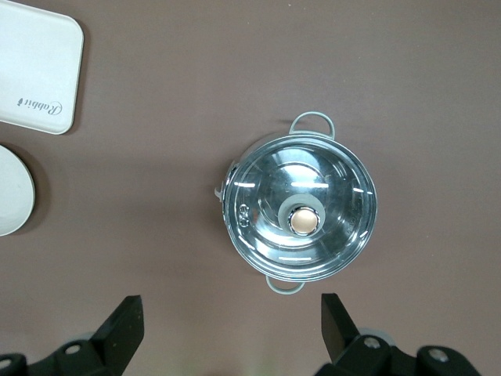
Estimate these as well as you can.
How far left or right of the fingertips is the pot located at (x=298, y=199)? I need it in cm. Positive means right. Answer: 8.1
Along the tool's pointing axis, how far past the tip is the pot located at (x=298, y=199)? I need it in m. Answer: 0.281
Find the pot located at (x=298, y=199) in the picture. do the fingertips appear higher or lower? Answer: lower
